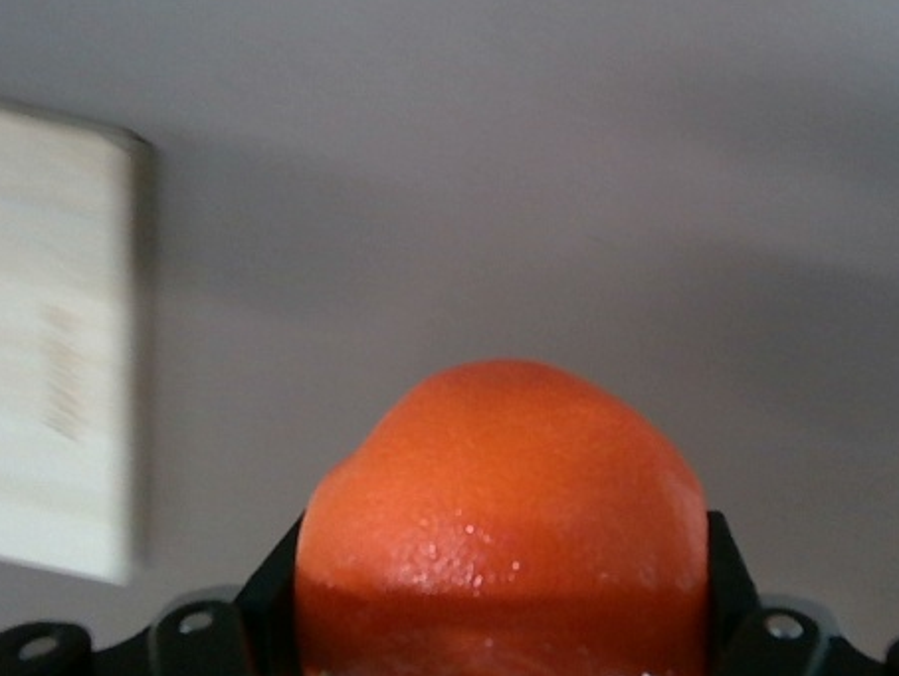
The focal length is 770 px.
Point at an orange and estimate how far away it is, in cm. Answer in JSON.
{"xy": [501, 560], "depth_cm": 11.1}
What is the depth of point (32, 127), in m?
0.309
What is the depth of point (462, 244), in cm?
33.5
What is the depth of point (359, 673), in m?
0.116
